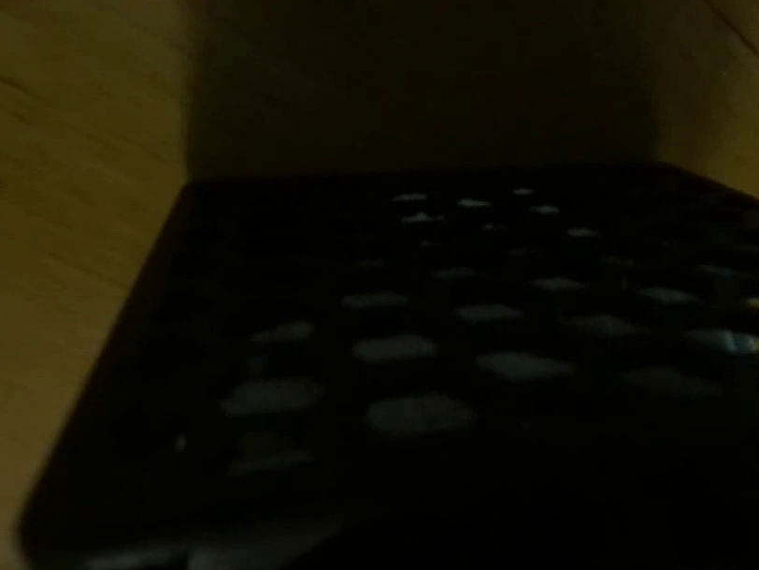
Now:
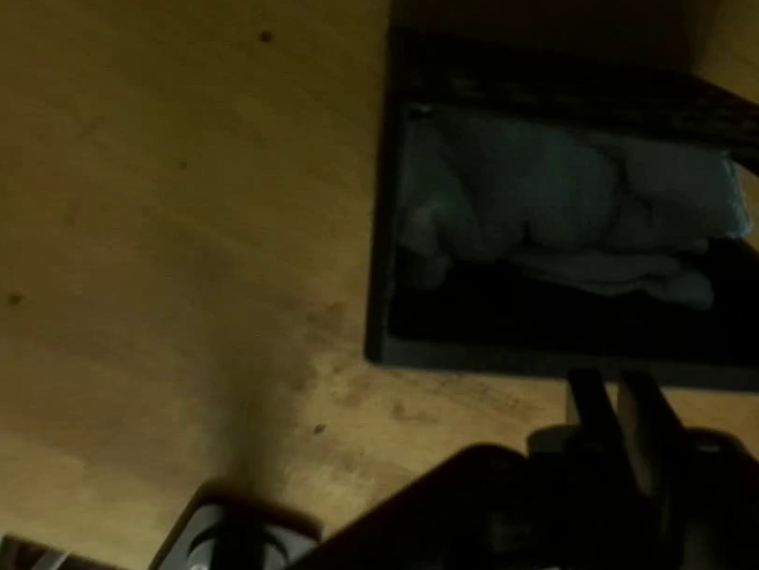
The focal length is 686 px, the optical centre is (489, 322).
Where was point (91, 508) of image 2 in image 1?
out of view
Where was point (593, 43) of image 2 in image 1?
[524, 173]
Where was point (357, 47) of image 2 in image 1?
[153, 191]
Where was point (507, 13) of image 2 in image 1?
[395, 135]
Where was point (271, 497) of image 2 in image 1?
out of view
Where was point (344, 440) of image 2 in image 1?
out of view
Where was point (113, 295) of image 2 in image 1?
out of view
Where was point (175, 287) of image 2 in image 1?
out of view
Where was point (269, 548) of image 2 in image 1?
out of view
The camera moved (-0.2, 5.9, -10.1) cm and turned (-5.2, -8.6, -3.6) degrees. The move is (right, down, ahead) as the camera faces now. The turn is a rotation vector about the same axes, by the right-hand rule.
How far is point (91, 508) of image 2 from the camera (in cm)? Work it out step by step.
Match in image 1: out of view, so can't triangulate
Estimated depth ≈ 38.5 cm
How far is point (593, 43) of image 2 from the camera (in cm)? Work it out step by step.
Match in image 1: (524, 173)
Lens distortion: small
With the camera's turn undone = (524, 173) rotated by (5.2, 8.6, 3.6) degrees = (643, 108)
Shift in y = 108 - 43 = 65 px
Pixels from centre = 108 - 322 = -214 px
Depth = (focal length × move down - pixels from centre × move ahead) / shift = (686 × 5.9 - (-214) × (-10.1)) / 65 = (4047.4 - 2161.4) / 65 = 1886 / 65 = 29.0 cm
